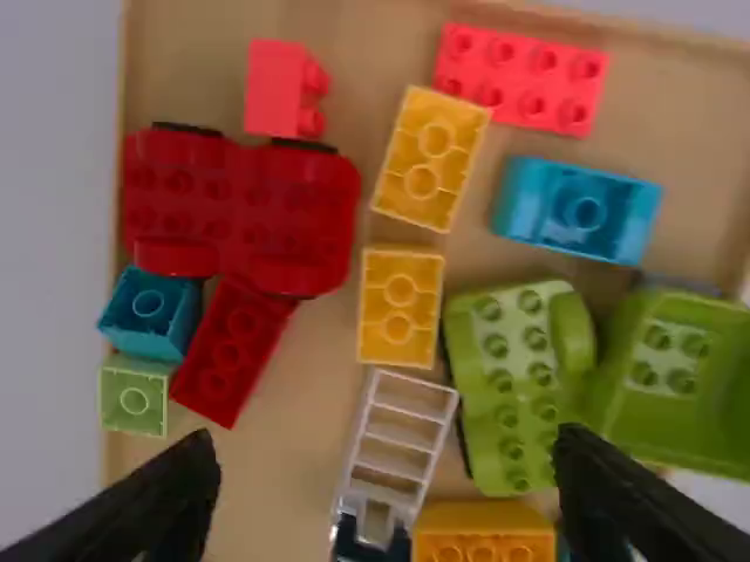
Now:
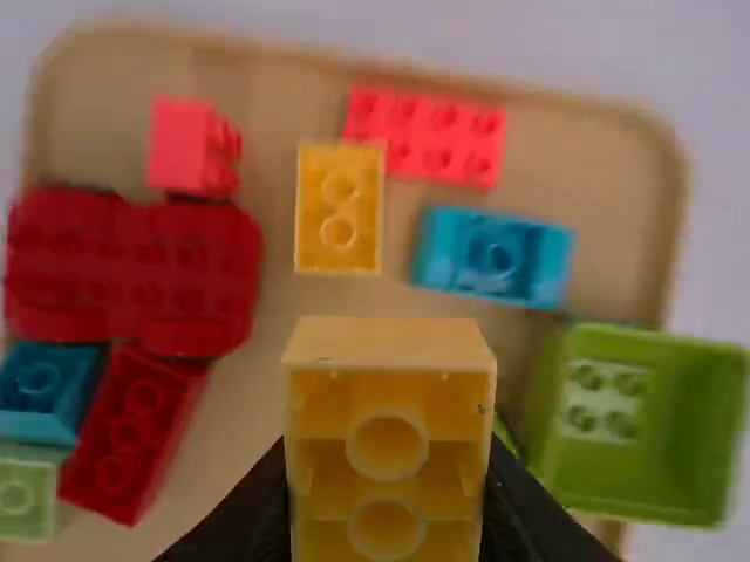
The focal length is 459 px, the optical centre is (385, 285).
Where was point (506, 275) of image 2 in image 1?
[590, 231]
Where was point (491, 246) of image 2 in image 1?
[578, 201]
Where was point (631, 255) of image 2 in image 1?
[721, 214]
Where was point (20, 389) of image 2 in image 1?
[134, 312]
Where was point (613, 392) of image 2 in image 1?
[679, 352]
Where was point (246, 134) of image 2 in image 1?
[335, 70]
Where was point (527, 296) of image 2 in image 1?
[610, 253]
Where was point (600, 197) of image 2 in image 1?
[699, 150]
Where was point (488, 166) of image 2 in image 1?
[583, 115]
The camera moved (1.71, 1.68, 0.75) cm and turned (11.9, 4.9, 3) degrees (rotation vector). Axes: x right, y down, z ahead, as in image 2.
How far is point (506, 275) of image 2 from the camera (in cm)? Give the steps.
In image 1: (590, 231)
Lens distortion: small
Corrected for the turn = (590, 231) rotated by (-11.9, -4.9, -3) degrees = (543, 318)
Shift in y = 318 - 275 = 43 px
Pixels from centre = 318 - 285 = 33 px
Depth = (focal length * move down - pixels from centre * move ahead) / shift = (459 * 1.68 - 33 * 0.75) / 43 = (771.12 - 24.75) / 43 = 746.37 / 43 = 17.4 cm
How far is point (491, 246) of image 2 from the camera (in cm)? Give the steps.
In image 1: (578, 201)
Lens distortion: small
Corrected for the turn = (578, 201) rotated by (-11.9, -4.9, -3) degrees = (528, 290)
Shift in y = 290 - 246 = 44 px
Pixels from centre = 290 - 285 = 5 px
Depth = (focal length * move down - pixels from centre * move ahead) / shift = (459 * 1.68 - 5 * 0.75) / 44 = (771.12 - 3.75) / 44 = 767.37 / 44 = 17.4 cm
